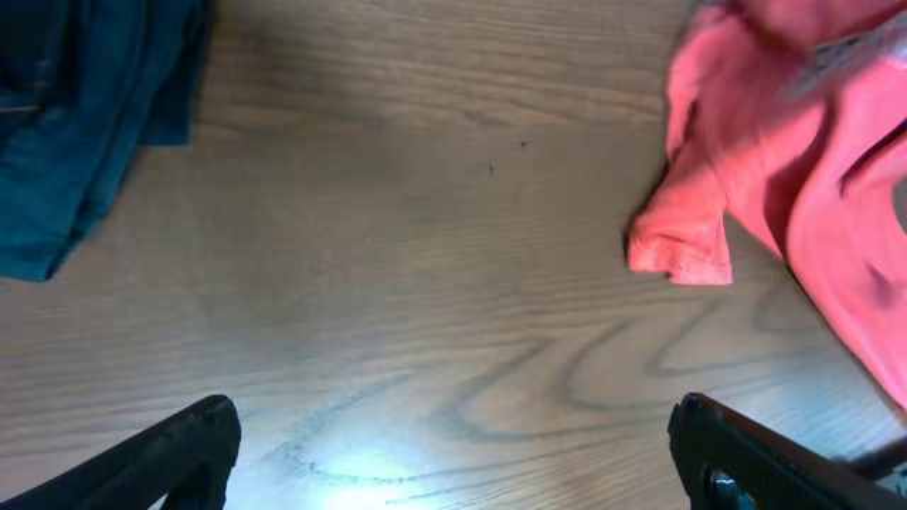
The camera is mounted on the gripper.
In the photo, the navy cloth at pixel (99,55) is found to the left of the gripper.
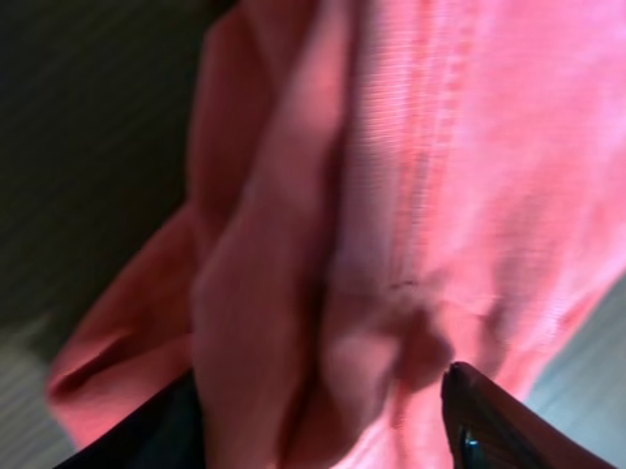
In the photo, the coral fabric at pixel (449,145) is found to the right of the gripper.
